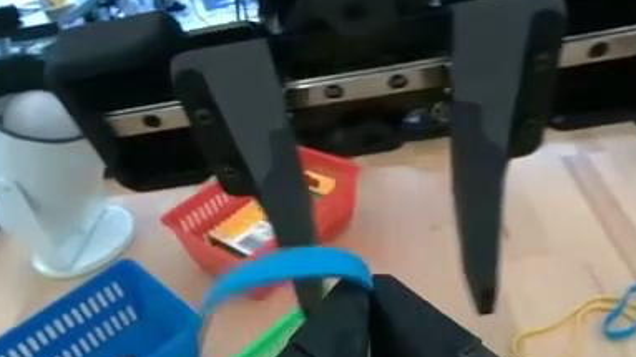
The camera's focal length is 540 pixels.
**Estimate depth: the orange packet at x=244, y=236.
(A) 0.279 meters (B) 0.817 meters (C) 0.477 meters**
C

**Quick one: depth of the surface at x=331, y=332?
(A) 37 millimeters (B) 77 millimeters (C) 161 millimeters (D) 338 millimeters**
B

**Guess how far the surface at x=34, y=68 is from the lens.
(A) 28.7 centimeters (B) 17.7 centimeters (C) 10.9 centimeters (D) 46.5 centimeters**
D

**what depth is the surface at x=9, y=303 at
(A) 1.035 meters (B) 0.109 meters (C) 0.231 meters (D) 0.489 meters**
D

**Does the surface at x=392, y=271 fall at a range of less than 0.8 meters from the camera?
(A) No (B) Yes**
B

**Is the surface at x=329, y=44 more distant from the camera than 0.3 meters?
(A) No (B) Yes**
A

